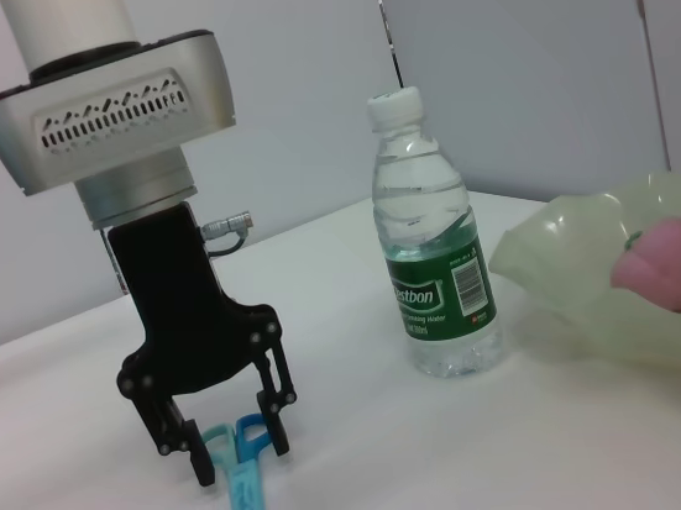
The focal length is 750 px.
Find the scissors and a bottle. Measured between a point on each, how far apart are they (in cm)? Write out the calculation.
Scissors: pixel (237, 457), depth ≈ 44.0 cm
Bottle: pixel (424, 219), depth ≈ 43.7 cm
Gap across the image ≈ 17.7 cm
Depth gap = 44.0 − 43.7 = 0.3 cm
Straight-line distance = √(gap across the image² + depth gap²) = √(17.7² + 0.3²) = 17.7 cm
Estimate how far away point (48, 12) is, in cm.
33.0
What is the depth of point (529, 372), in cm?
45.2
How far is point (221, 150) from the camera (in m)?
0.89
